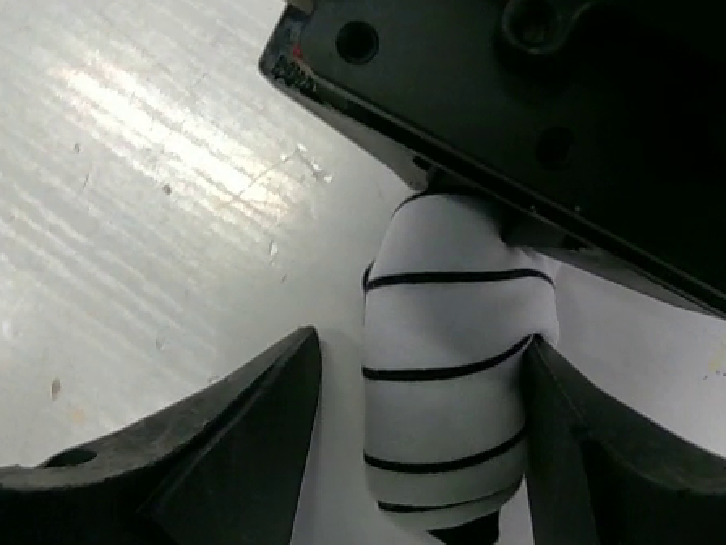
How far off is the surface at <438, 414> from whoever took this picture (millimetres)? Digits only.
Answer:
120
Camera distance of the surface at <446, 291> (millimetres)? Digits only.
Answer:
116
What's the distance from my viewpoint to the surface at <574, 404> (millimetres)? Digits only.
Answer:
94
checking depth order, the surface at <632, 265> or the surface at <342, 190> nearer the camera?
Answer:
surface at <632, 265>
Depth to the surface at <258, 198>, please. (in millimetres) Digits only.
Answer:
156
Please estimate how far the surface at <25, 72> lies from the surface at <632, 265>. (in millimetres) Digits only.
Answer:
146
Please tell me the depth of the surface at <25, 72> as seen from the camera. (in millimetres) Digits only.
Answer:
154
